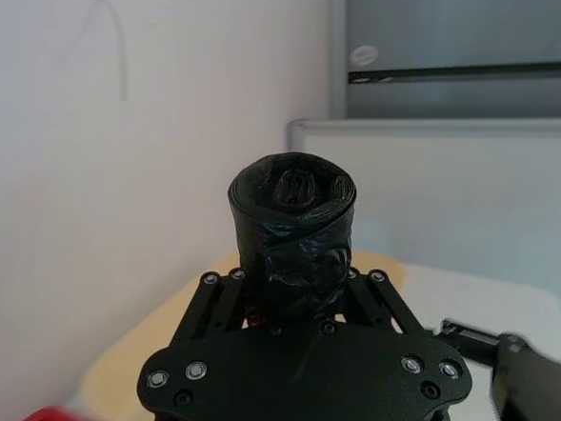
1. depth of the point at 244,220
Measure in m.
roughly 0.123 metres
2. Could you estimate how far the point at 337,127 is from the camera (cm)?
roughly 74.4 centimetres
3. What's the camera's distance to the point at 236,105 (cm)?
roughly 63.0 centimetres
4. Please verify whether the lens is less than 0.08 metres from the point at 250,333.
no
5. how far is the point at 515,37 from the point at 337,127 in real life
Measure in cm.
roughly 44.4 centimetres
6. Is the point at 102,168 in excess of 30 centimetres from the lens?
yes
